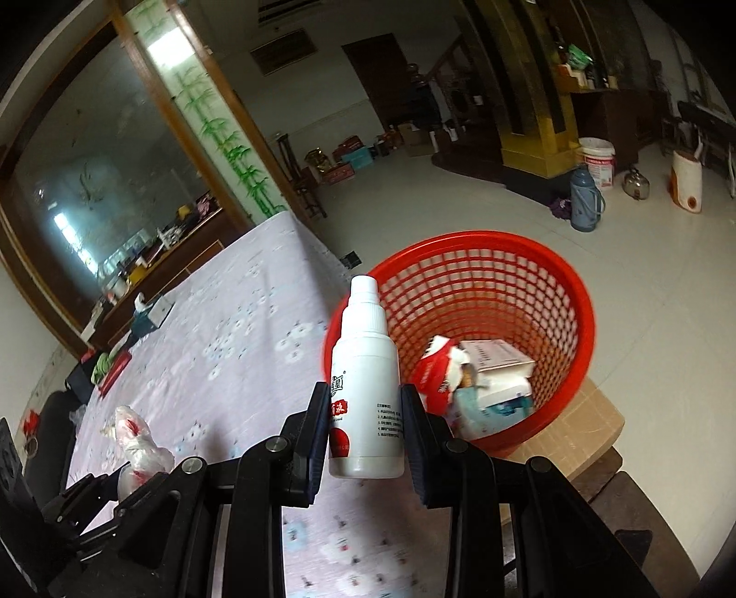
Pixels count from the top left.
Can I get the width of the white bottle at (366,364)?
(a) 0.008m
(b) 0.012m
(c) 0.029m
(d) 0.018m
(c)

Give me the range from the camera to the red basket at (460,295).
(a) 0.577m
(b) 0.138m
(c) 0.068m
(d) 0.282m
(d)

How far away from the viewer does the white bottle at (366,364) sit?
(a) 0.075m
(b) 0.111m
(b)

